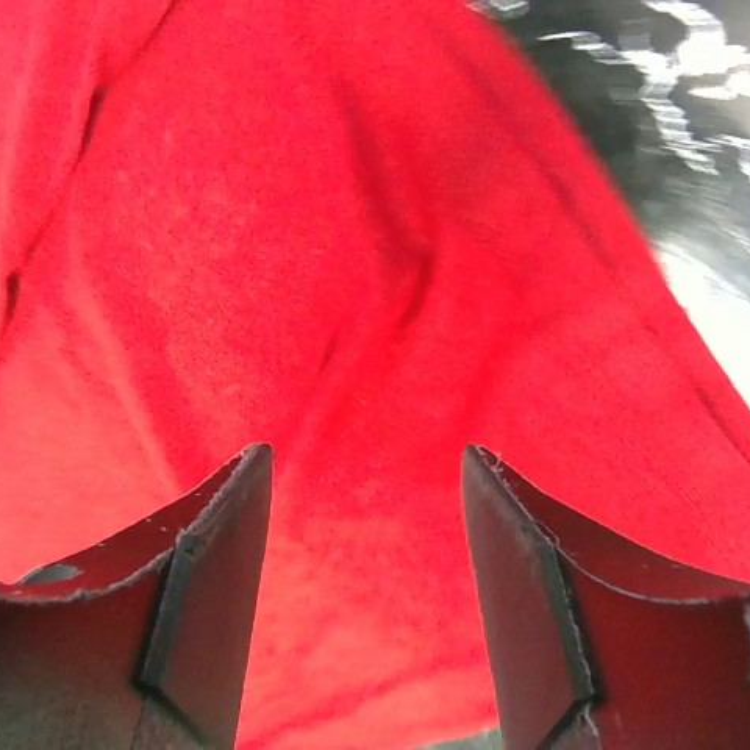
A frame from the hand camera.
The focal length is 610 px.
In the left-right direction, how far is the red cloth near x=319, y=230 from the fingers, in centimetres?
1.5cm left
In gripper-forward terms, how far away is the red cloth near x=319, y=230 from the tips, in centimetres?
approx. 8.1cm
